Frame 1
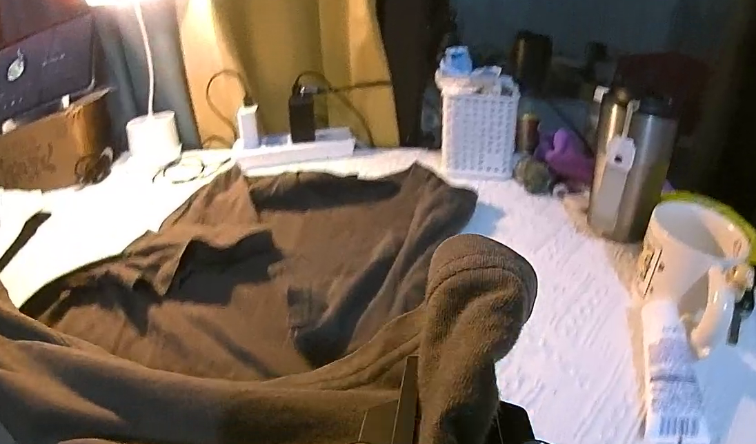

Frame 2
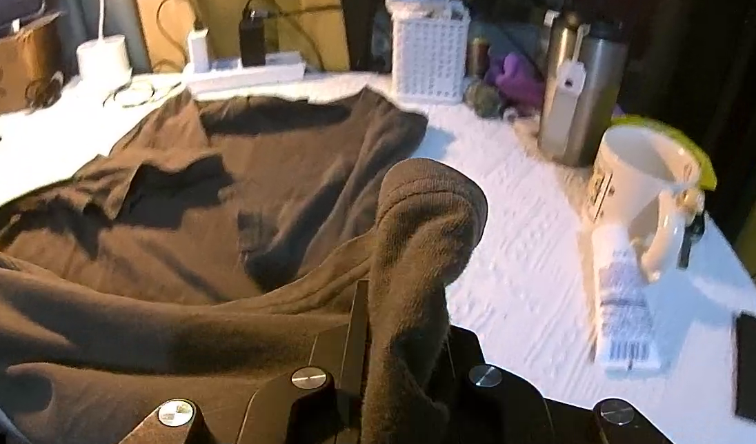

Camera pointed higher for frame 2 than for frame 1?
no
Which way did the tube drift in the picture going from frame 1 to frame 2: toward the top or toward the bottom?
toward the top
